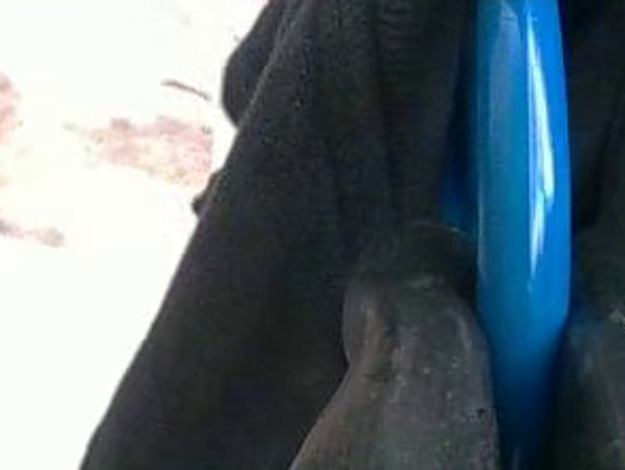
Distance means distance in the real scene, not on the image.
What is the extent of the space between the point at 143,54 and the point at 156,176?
0.20 m

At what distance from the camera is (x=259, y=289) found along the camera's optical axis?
4.71 inches

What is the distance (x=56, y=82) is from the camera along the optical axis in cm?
107.8

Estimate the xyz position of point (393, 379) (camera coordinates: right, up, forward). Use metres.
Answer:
(0.006, -0.011, 0.065)

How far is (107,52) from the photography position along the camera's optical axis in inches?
44.02

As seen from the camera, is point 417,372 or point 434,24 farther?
point 434,24

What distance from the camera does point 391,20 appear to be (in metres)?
0.09

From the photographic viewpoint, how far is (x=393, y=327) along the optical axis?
0.07 metres

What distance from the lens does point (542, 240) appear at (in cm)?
7.6

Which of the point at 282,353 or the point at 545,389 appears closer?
the point at 545,389

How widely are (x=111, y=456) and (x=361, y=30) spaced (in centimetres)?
9.3

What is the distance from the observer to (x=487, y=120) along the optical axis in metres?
0.08

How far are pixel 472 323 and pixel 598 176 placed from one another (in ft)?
0.14

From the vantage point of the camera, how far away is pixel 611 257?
0.09m

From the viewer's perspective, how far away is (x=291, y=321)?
120 mm

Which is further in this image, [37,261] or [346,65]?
[37,261]

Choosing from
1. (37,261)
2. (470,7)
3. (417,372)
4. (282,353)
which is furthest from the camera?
(37,261)

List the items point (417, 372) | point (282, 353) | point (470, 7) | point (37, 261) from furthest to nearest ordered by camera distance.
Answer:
point (37, 261), point (282, 353), point (470, 7), point (417, 372)

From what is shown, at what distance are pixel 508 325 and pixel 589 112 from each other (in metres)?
0.04

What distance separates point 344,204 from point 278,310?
0.067ft

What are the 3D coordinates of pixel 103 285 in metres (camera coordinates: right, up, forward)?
(-0.211, -0.052, 0.916)

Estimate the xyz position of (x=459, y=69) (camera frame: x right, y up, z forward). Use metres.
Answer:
(0.016, 0.018, 0.091)
